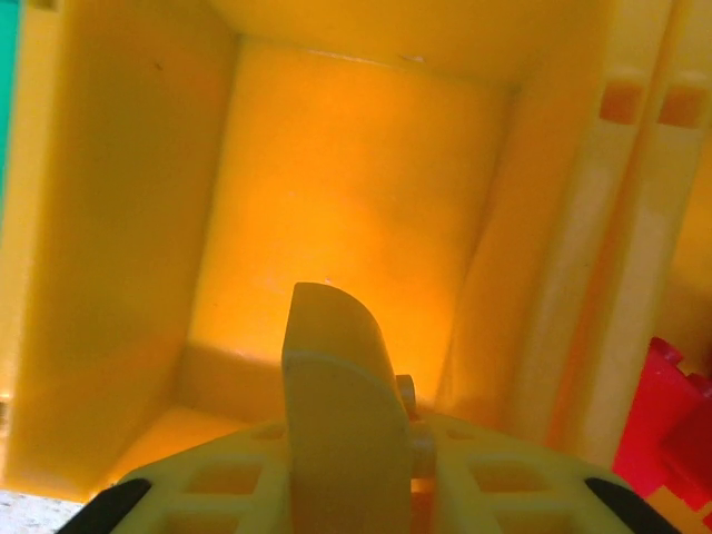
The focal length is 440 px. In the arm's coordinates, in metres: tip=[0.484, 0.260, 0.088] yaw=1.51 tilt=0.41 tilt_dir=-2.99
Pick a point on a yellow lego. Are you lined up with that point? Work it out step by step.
Yellow lego: pixel (334, 401)
Where the gripper would land: (364, 433)
Error right in the picture ≈ -0.002 m
Error up in the picture ≈ 0.016 m
Picture right, in the arm's axes = (cos(yaw), sin(yaw)) = (cos(1.51), sin(1.51)) = (0.061, 0.998)
Picture up, in the arm's axes = (-sin(yaw), cos(yaw)) = (-0.998, 0.061)
Move = error right × picture right + error up × picture up = -0.002 × (0.061, 0.998) + 0.016 × (-0.998, 0.061) = (-0.016, -0.001) m
Goal = tip + move = (0.484, 0.260) + (-0.016, -0.001) = (0.468, 0.259) m
Distance to move = √((-0.016)² + (-0.001)²) = 0.016 m
Lined up (within 0.02 m)? 0.016 < 0.02, so yes
